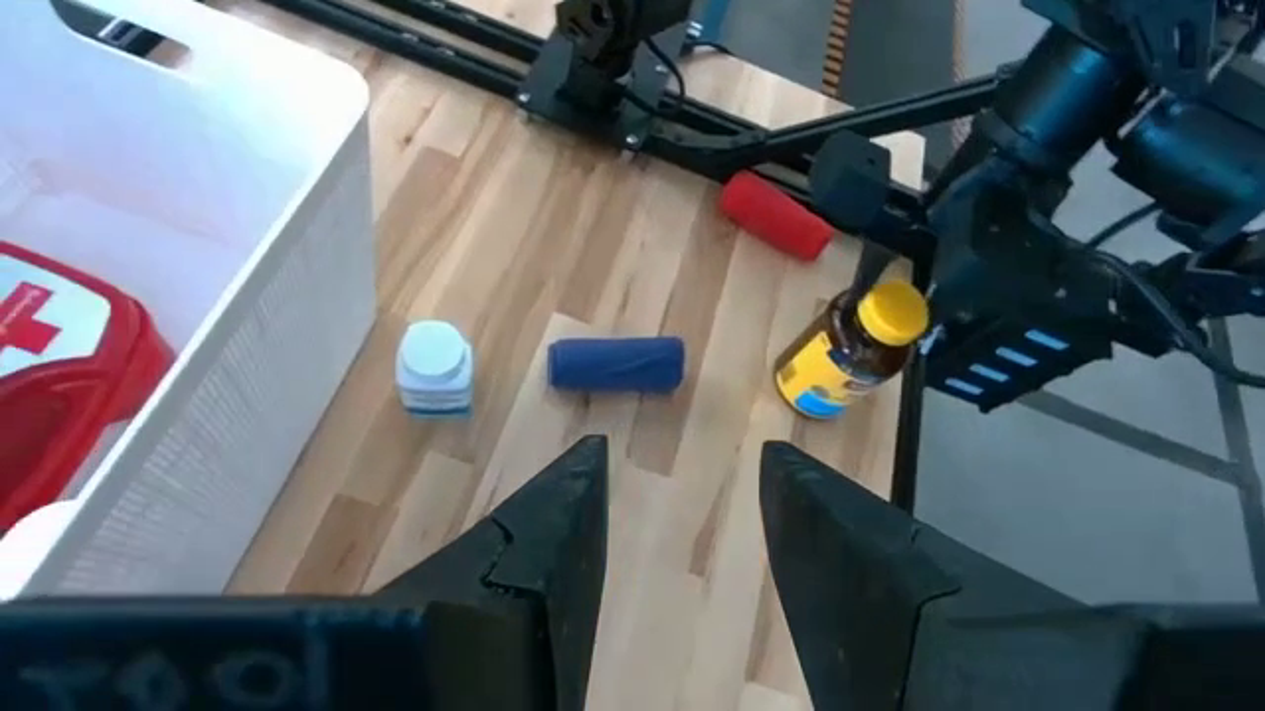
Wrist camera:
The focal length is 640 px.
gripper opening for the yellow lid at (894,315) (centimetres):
4.4
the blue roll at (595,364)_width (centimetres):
3.8
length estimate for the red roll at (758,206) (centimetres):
10.9
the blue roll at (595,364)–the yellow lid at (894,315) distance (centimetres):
21.7
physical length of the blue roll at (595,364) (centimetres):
10.6
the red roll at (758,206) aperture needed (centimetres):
4.5
